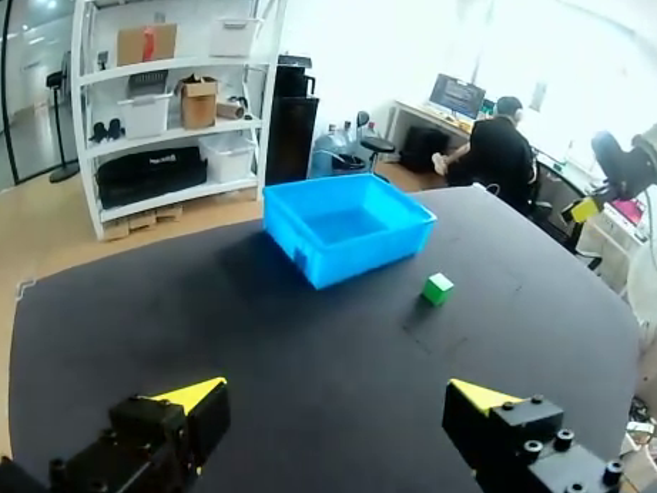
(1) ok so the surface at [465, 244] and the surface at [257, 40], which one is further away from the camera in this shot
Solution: The surface at [257, 40]
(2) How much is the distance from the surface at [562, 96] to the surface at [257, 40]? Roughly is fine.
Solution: About 2.9 m
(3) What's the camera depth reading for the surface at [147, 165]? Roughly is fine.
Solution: About 1.5 m
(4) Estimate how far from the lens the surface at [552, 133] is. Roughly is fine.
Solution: About 2.3 m
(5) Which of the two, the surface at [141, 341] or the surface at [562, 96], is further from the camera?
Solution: The surface at [562, 96]
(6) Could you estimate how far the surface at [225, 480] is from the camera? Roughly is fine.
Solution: About 0.2 m
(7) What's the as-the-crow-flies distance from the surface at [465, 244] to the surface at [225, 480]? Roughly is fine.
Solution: About 0.6 m
